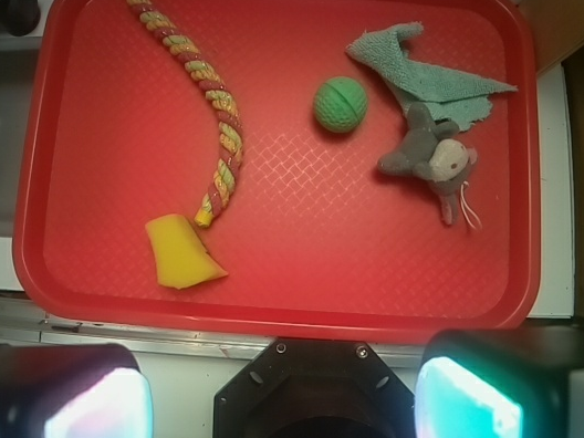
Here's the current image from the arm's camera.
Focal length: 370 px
Input: Estimate the distance between the camera and the yellow sponge. I need it in centimeters. Leave out the unit.
Output: 25.4
Input: Point to a red tray.
Output: x=290, y=281
Input: At what distance from the camera does point x=194, y=331 appear in centimeters? Leave out the unit.
Output: 27.6
Input: please estimate depth for the green ball
I need it in centimeters. Leave out the unit.
Output: 26.7
Input: Where in the image do you see a grey plush toy, and how far from the camera (in centimeters)?
Output: x=428, y=157, 26.5 cm
